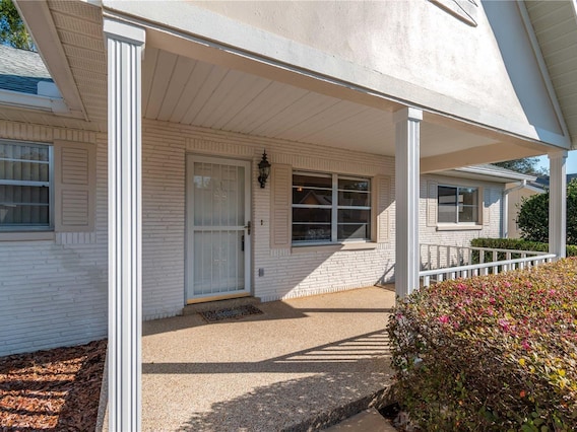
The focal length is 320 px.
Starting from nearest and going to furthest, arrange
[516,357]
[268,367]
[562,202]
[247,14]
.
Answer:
1. [516,357]
2. [247,14]
3. [268,367]
4. [562,202]

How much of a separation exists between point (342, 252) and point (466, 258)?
4387 mm

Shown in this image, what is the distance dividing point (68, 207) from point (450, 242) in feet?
26.8

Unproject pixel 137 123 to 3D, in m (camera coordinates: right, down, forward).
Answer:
(-0.90, -0.56, 1.91)

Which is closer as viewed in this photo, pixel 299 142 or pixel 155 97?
pixel 155 97

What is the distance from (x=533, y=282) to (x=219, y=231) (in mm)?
4111

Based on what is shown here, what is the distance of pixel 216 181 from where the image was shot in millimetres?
5156

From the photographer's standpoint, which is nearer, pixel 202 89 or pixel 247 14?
pixel 247 14

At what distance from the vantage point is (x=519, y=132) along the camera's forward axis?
4220 millimetres

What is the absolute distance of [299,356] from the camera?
11.1 feet

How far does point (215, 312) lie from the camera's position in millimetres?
4757

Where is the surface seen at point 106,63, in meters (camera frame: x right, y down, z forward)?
(-1.40, -1.18, 2.45)

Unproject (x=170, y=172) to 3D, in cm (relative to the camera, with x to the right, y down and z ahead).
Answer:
(-172, -63, 464)

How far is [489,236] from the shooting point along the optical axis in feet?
29.7

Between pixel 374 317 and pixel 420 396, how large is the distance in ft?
8.16

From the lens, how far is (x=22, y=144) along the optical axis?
3938 millimetres

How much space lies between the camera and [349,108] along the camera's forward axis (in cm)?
390

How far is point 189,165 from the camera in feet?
16.0

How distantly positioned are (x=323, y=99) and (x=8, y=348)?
4.73m

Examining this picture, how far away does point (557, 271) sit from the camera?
3.61 m

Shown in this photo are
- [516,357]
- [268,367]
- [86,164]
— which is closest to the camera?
[516,357]

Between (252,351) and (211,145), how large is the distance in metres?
3.05
